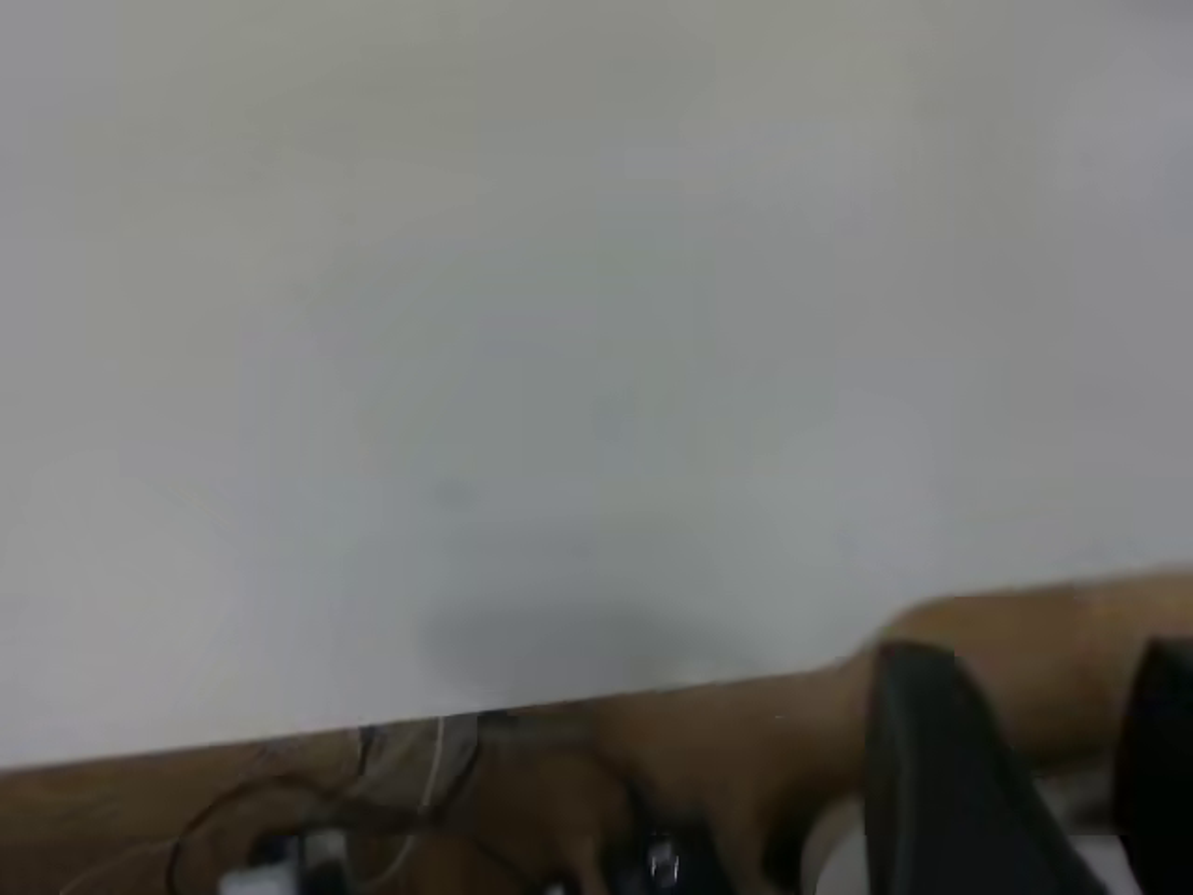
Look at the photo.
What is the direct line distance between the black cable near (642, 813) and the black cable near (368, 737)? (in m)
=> Close to 0.13 m.
